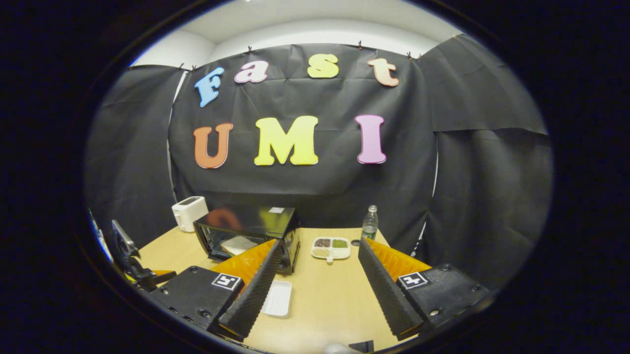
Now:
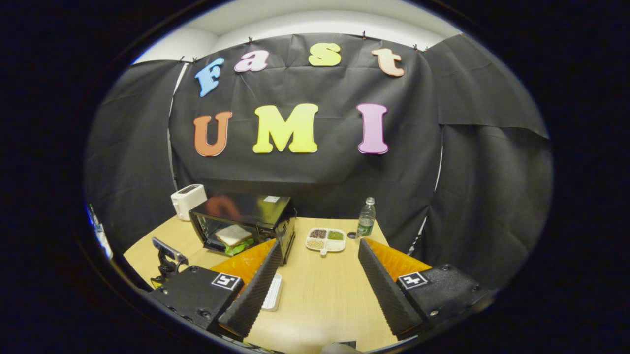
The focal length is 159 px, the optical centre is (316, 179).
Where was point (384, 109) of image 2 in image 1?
[381, 120]
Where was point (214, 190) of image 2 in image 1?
[215, 203]
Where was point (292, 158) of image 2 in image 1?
[294, 170]
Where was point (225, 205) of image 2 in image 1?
[226, 217]
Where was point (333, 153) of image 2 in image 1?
[334, 164]
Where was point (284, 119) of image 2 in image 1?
[285, 131]
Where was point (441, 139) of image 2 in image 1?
[436, 146]
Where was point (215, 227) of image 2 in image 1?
[219, 238]
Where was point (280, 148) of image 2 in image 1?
[282, 161]
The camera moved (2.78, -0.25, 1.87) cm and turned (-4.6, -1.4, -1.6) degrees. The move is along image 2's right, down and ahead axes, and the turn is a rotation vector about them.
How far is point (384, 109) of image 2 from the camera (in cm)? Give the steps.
Same point in image 1: (381, 120)
Lens distortion: too large to triangulate
Depth ≈ 67.8 cm
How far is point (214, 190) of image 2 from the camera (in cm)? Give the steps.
Same point in image 1: (215, 203)
Lens distortion: too large to triangulate
Depth ≈ 86.1 cm
